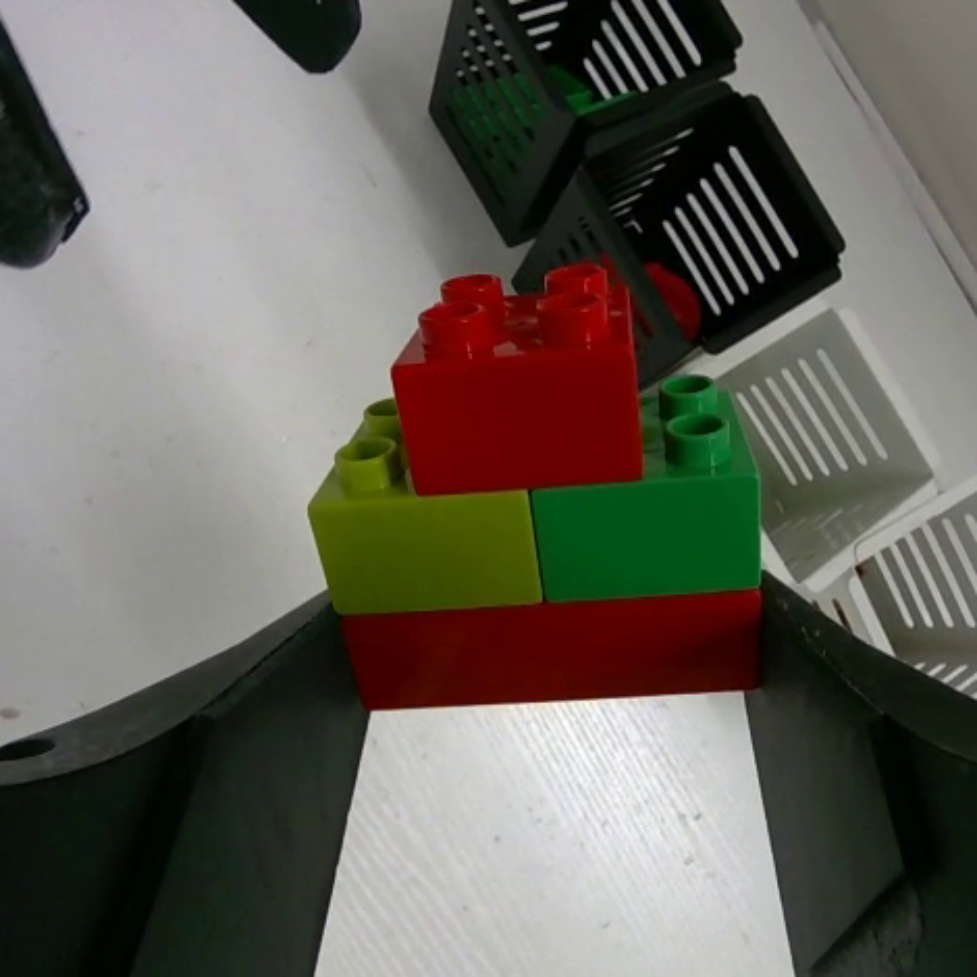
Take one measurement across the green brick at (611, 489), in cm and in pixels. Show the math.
Actual size ≈ 3.1 cm
Opposite edges: (532, 495), (758, 480)
Apparent size = √((758 - 532)² + (495 - 480)²) = 226 px
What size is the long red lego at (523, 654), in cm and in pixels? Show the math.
Actual size ≈ 6.3 cm
Opposite edges: (353, 666), (757, 638)
Apparent size = √((757 - 353)² + (666 - 638)²) = 405 px
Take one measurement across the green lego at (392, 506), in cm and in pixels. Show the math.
Actual size ≈ 3.1 cm
Opposite edges: (308, 513), (526, 496)
Apparent size = √((526 - 308)² + (513 - 496)²) = 219 px
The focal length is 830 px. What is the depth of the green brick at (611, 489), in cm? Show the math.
Depth = focal length · actual size / apparent size = 830 · 3.1 / 226 = 11.4 cm
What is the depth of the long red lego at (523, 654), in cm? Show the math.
Depth = focal length · actual size / apparent size = 830 · 6.3 / 405 = 12.9 cm
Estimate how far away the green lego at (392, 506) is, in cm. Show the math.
Depth = focal length · actual size / apparent size = 830 · 3.1 / 219 = 11.7 cm
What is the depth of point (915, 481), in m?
0.309
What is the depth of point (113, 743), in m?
0.076
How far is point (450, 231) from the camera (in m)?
0.370
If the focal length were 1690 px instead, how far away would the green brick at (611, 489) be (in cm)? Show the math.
Depth = focal length · actual size / apparent size = 1690 · 3.1 / 226 = 23.2 cm
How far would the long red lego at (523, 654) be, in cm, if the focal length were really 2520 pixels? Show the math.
Depth = focal length · actual size / apparent size = 2520 · 6.3 / 405 = 39.2 cm
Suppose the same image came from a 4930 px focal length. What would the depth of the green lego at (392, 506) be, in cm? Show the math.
Depth = focal length · actual size / apparent size = 4930 · 3.1 / 219 = 69.8 cm
